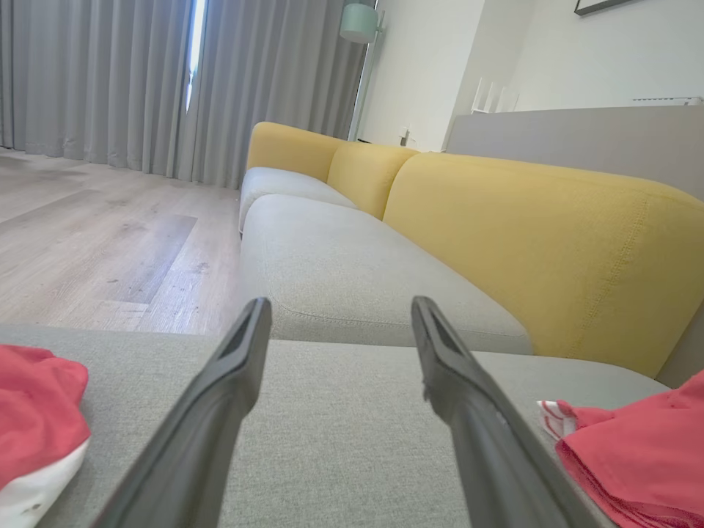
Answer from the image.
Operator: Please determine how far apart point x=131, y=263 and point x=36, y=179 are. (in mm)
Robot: 1501
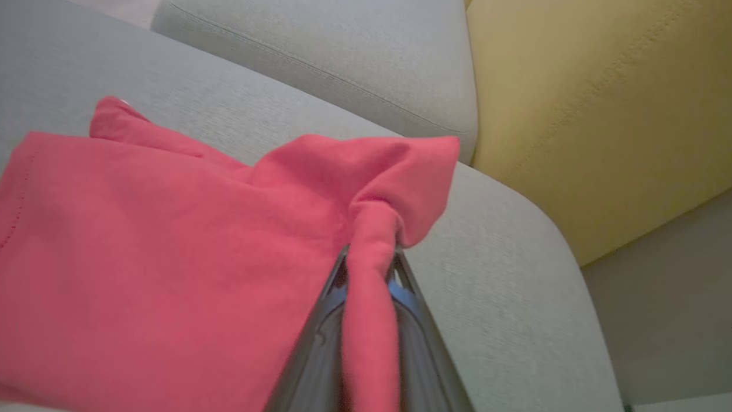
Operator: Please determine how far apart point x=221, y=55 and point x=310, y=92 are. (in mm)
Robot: 133
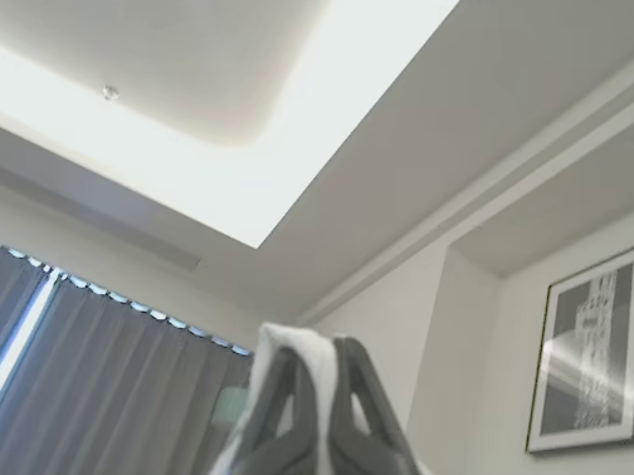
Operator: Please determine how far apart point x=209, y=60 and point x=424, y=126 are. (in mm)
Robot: 874
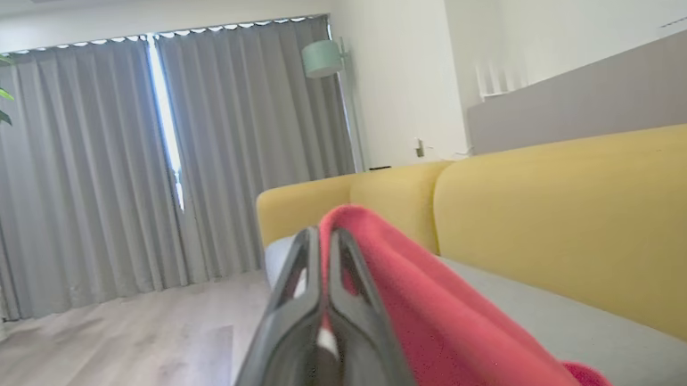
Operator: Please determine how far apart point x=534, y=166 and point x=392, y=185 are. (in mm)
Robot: 949
